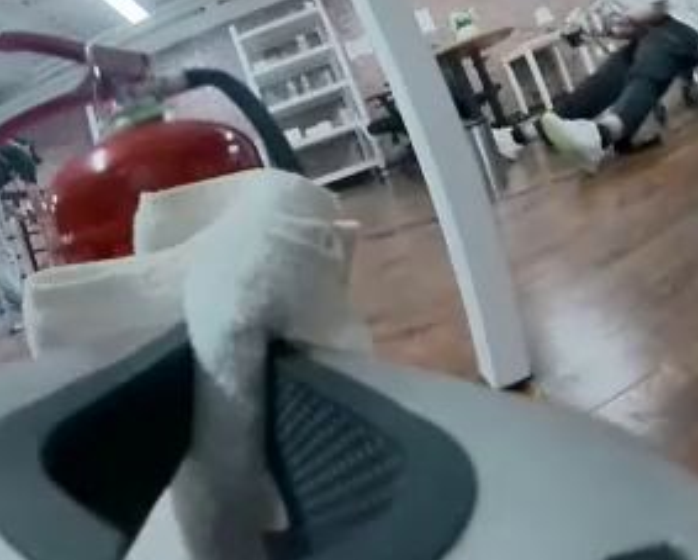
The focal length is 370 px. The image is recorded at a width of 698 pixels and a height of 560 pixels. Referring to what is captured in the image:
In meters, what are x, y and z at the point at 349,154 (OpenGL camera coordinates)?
(0.039, 1.382, -4.090)

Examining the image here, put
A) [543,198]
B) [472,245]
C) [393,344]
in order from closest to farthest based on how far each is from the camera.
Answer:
1. [472,245]
2. [393,344]
3. [543,198]

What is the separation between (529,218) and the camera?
114.1cm

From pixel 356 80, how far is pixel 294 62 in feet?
2.876

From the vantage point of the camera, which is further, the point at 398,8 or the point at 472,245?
the point at 472,245

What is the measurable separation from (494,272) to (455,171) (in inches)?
5.32

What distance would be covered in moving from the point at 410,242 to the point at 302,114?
122.18 inches

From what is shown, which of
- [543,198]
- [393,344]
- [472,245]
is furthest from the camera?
[543,198]

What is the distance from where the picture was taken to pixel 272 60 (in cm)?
318.6

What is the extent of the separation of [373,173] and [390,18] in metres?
3.691

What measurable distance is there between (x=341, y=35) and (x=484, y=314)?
13.853 ft

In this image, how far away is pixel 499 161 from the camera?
1499 millimetres

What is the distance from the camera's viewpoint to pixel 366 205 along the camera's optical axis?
7.436 feet

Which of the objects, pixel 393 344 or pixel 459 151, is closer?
pixel 459 151

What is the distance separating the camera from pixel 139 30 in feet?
10.098

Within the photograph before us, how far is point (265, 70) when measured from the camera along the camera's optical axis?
3164 millimetres

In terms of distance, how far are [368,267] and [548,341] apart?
25.93 inches

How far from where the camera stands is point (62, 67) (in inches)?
124.18

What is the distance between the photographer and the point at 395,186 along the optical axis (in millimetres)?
2665

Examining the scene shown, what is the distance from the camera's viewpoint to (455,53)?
2.052m

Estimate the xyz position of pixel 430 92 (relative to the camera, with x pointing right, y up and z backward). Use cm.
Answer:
(10.5, 20.9, -40.6)

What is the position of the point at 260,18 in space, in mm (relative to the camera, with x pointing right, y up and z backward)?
(-908, 2993, -3508)

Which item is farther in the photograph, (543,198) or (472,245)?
(543,198)
